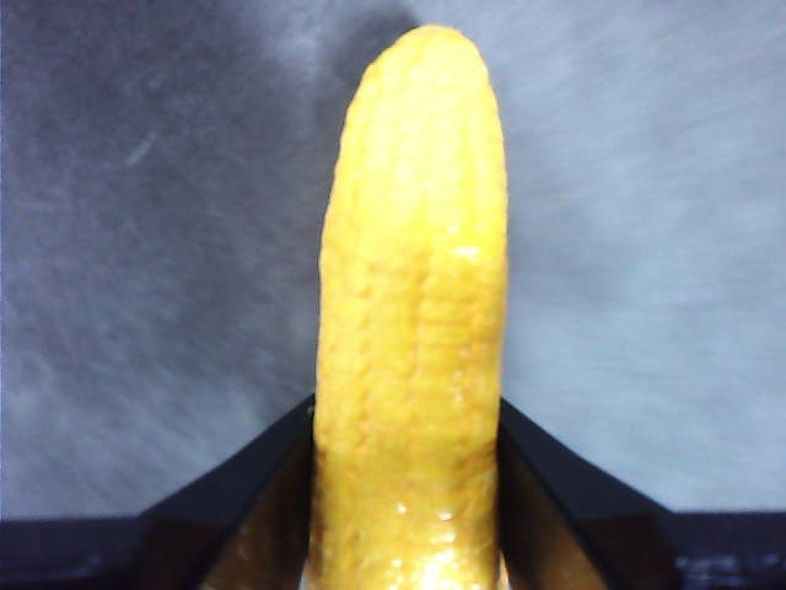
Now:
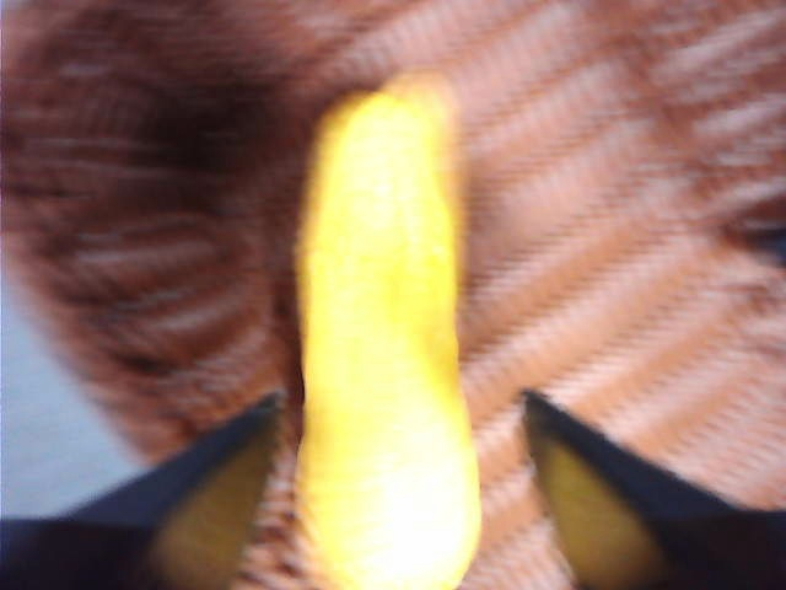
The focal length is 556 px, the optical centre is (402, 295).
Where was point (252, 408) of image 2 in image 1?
moved
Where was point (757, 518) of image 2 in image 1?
on the gripper
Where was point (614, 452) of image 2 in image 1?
on the gripper
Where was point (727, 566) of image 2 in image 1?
on the gripper
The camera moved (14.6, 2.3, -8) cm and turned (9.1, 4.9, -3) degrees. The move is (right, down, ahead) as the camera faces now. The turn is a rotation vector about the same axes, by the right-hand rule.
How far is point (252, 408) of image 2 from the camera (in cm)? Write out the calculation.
Match in image 1: it moved, so can't triangulate
Depth by eye: about 14.8 cm
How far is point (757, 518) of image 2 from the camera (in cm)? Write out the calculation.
Match in image 1: it moves with the camera, so can't triangulate
Depth by eye: about 8.2 cm
